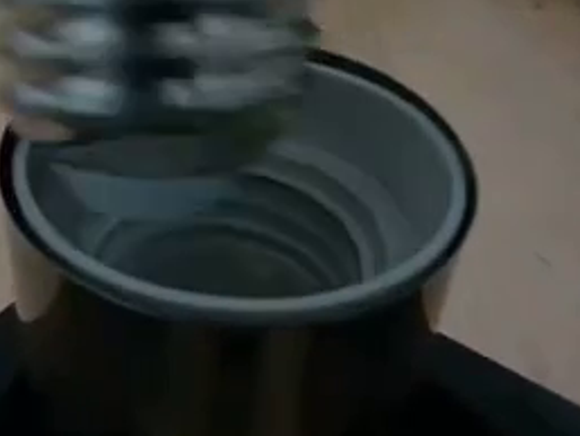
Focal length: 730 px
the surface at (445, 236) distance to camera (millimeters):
67
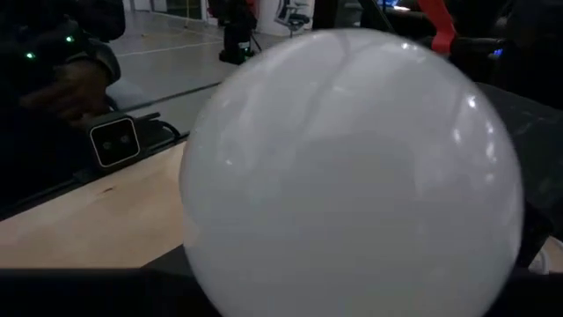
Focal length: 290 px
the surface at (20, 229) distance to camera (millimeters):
230
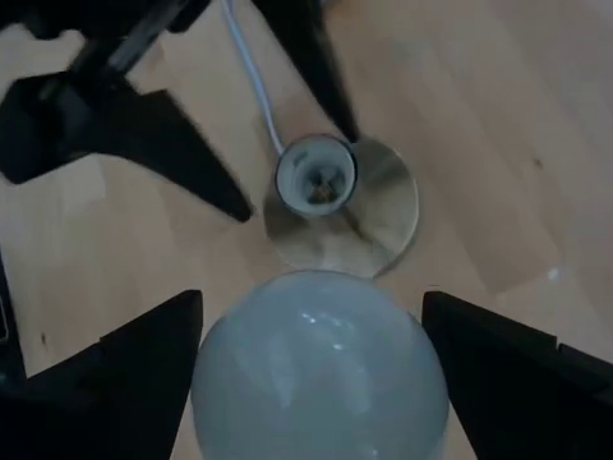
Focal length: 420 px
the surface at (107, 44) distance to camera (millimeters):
152
